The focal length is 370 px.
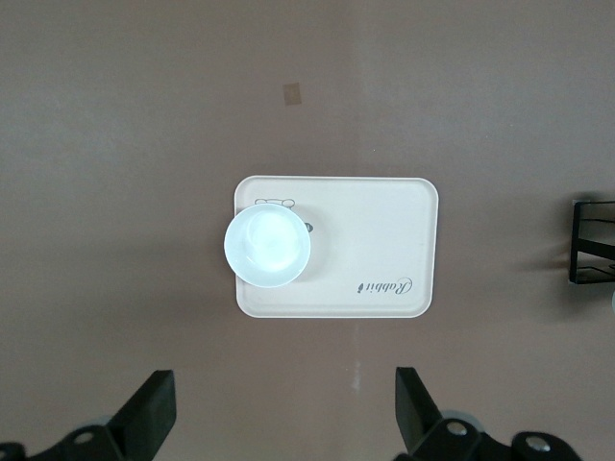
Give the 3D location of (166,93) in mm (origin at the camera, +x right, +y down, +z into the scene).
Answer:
(-206, -202, 530)

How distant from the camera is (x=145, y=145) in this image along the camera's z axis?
541 mm

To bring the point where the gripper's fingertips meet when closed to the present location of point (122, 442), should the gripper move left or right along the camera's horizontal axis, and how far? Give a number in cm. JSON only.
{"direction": "left", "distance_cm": 4.6}

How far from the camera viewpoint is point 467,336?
0.606 m

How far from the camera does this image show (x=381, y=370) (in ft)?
2.002

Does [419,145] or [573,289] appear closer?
[419,145]

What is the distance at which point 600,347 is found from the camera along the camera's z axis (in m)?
0.616

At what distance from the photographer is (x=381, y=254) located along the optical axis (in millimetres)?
578

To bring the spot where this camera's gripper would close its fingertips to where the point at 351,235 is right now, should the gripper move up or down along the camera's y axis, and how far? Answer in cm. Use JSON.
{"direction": "up", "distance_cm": 6.1}

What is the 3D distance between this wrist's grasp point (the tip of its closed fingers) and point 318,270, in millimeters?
415

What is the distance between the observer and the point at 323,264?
0.578 m

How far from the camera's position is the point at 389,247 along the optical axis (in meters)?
0.576

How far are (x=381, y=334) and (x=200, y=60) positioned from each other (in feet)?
1.627

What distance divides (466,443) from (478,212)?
53.1 cm

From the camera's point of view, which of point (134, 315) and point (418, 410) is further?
point (134, 315)

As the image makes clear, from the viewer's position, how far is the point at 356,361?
606 mm

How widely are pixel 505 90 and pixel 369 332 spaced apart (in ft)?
1.381

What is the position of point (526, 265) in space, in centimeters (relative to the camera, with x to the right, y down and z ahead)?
(34.4, 4.9, 58.9)

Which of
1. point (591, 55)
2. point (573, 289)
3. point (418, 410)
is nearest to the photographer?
point (418, 410)

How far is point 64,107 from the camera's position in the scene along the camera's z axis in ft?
1.735

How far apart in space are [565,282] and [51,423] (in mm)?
869

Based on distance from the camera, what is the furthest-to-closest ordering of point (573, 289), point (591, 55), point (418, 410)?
point (573, 289)
point (591, 55)
point (418, 410)

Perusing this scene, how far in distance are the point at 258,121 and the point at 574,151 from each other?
479 millimetres

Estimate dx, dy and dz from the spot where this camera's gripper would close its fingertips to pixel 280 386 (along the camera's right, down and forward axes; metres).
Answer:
(-0.040, 0.187, 0.445)

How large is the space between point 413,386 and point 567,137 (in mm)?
590

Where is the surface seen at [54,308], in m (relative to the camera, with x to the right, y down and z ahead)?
(-0.400, 0.116, 0.576)
